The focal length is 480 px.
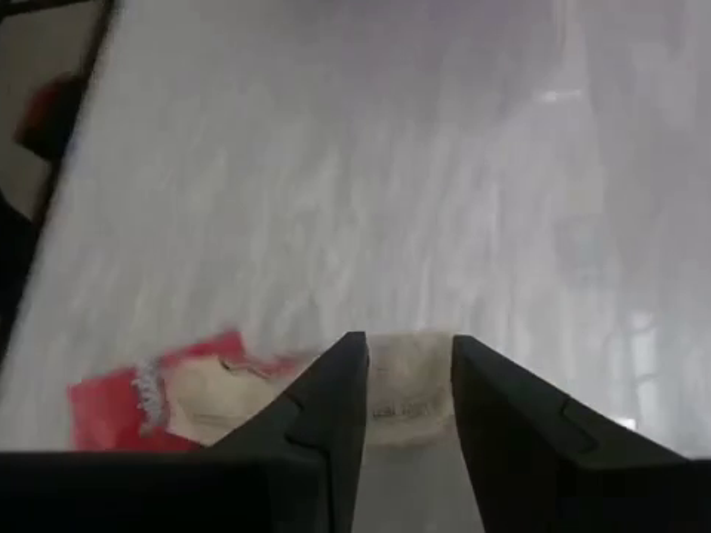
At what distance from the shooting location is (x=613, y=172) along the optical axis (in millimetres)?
137

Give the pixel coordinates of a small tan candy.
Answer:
[402,388]

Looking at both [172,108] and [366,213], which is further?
[172,108]

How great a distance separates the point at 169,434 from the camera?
12.7 centimetres

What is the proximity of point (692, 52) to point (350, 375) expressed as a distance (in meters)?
0.15

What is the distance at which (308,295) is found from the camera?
147mm

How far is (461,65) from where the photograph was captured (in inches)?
6.52

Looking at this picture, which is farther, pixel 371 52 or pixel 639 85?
pixel 371 52

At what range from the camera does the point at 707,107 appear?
137mm

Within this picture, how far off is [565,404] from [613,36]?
137 mm

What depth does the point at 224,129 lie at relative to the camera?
0.18m

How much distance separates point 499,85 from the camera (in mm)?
158

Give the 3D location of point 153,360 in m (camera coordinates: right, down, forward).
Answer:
(-0.063, 0.029, 0.151)

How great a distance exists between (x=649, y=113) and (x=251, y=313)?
0.14 m

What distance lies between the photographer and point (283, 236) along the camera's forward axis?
15.8cm

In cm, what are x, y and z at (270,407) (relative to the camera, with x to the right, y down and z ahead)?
(-1.2, 2.0, 7.0)

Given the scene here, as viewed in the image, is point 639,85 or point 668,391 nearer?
point 668,391

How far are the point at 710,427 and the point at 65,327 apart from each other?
0.19 m
